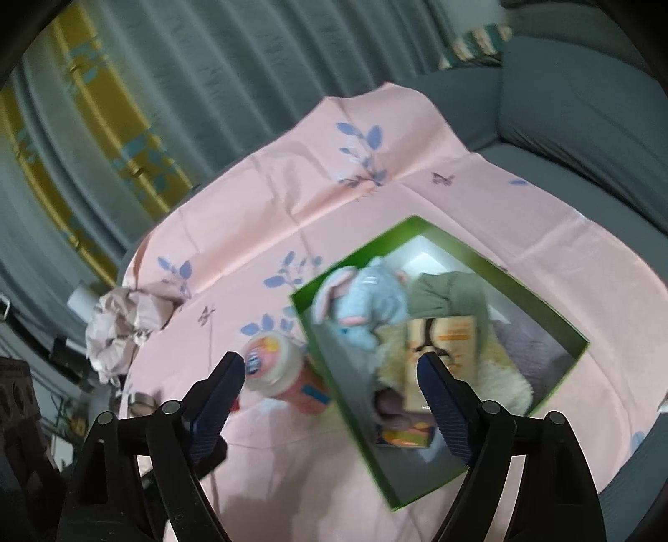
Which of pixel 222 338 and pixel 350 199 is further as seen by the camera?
pixel 350 199

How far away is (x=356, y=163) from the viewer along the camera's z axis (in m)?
0.540

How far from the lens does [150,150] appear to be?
744mm

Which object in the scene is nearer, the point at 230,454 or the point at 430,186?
the point at 230,454

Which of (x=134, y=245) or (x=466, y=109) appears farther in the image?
(x=134, y=245)

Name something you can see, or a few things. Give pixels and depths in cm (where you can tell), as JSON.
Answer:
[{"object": "pink floral cloth", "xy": [292, 200], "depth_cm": 59.1}, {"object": "light blue plush elephant", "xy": [367, 304], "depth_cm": 24.9}, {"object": "crumpled pale pink cloth", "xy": [120, 329], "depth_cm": 54.1}, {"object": "olive green cloth", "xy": [451, 292], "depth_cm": 21.5}, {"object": "grey sofa", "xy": [584, 104]}, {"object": "colourful lid", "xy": [279, 371], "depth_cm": 21.5}]

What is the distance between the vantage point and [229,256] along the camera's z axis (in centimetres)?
62.4

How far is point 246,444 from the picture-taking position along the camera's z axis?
282 mm

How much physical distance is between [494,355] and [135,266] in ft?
2.712

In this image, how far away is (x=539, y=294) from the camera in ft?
0.804

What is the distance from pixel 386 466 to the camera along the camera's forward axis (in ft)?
0.654

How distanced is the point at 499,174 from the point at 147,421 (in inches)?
24.72

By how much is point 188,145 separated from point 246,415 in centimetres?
99.5

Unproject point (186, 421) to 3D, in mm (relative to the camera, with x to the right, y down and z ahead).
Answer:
(-45, 42, 62)

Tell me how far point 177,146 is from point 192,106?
0.574ft

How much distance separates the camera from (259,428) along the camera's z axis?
0.292 metres

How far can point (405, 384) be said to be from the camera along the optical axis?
18.6 centimetres

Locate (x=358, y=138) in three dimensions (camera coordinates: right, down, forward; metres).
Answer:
(0.060, -0.333, 0.517)
